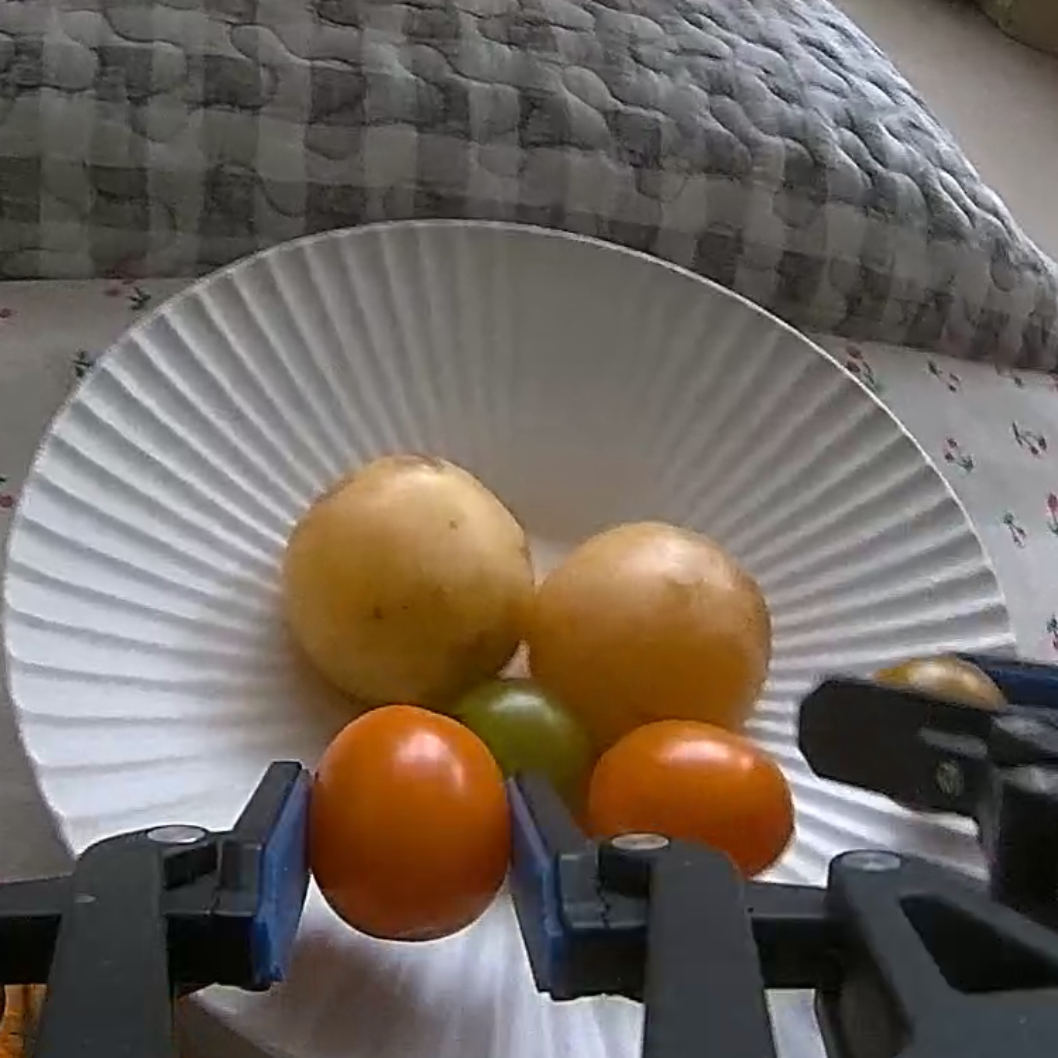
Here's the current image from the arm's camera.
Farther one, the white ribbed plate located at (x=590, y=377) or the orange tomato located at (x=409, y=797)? the white ribbed plate
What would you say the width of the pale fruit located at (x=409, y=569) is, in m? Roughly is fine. approx. 0.05 m
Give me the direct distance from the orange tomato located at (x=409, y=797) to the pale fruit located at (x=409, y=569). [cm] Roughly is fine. approx. 6 cm
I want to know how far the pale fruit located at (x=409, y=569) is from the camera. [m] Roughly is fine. approx. 0.19 m
